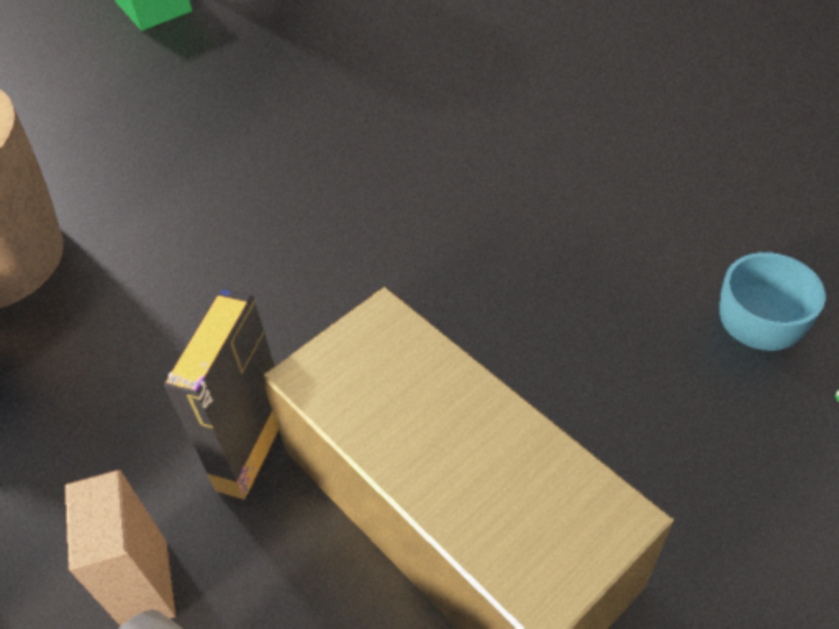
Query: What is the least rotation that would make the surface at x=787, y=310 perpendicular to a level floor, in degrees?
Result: 90
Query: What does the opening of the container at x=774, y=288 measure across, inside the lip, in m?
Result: 0.03
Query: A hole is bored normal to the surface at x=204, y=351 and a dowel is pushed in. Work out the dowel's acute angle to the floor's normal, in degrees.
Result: 0
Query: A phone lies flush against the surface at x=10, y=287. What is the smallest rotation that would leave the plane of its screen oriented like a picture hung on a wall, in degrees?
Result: 9
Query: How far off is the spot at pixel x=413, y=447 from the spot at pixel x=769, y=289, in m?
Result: 0.18
